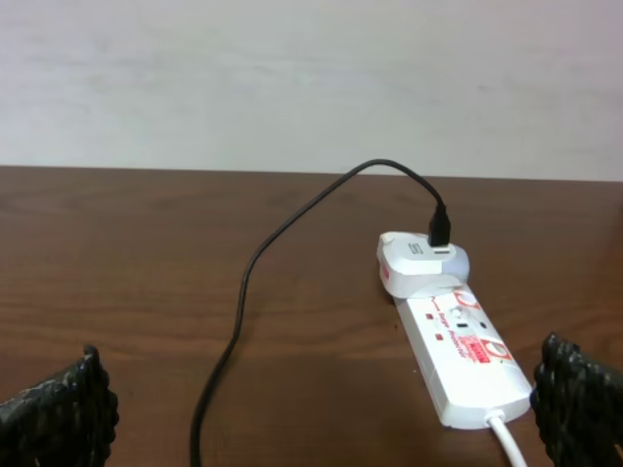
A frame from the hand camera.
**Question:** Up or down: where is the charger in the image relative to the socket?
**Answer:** up

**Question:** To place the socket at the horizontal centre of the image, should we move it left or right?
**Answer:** left

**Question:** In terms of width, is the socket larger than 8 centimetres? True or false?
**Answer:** false

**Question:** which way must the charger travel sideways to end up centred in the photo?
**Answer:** left

